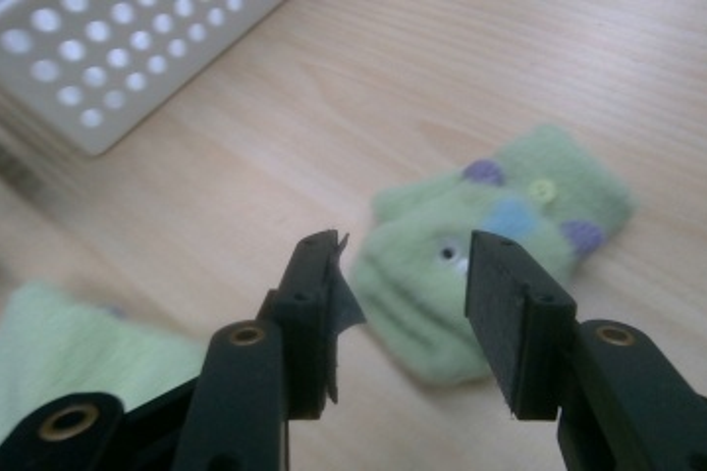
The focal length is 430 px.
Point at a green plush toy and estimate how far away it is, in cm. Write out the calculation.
Pixel: (537, 195)
Endpoints: (381, 341), (566, 135)
Apparent span = √((566 - 381)² + (341 - 135)²) = 277 px
Actual span ≈ 11.7 cm
Depth = focal length × actual span / apparent span = 430 × 11.7 / 277 = 18.2 cm
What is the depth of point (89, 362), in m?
0.174
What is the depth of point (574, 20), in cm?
23.5
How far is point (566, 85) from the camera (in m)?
0.215
